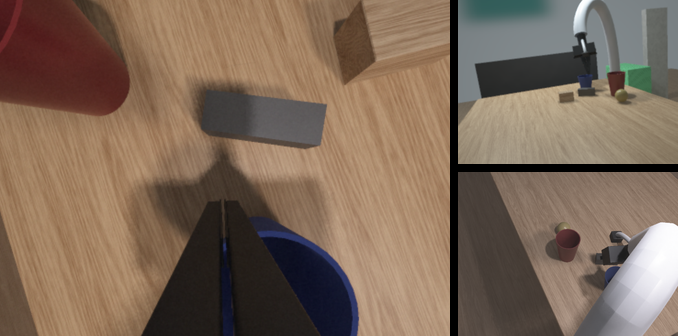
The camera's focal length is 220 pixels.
Measure how much further back pixel (139, 145) is relative to the block near (264, 119). (in m)
0.046
Out of pixel (62, 254) and pixel (27, 61), which is closer in?
pixel (27, 61)
Work out whether pixel (151, 116) or the cup near (50, 55) is the more distant one.
pixel (151, 116)
Estimate the distance from the camera to pixel (429, 137). (in m)
0.184
